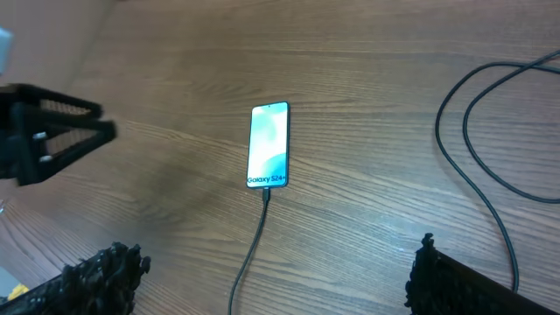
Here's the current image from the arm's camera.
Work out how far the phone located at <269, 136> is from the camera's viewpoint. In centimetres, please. Roughly 51.0 centimetres from the viewpoint.
